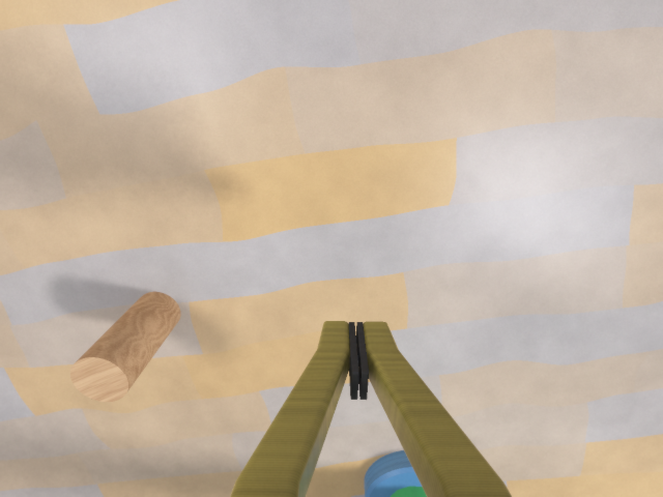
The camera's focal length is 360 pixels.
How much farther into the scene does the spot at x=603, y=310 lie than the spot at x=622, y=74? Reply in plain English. Just about 6.2 cm.
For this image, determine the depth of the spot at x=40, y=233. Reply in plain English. It's about 25.9 cm away.
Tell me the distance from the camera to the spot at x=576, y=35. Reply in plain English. The depth is 20.4 cm.
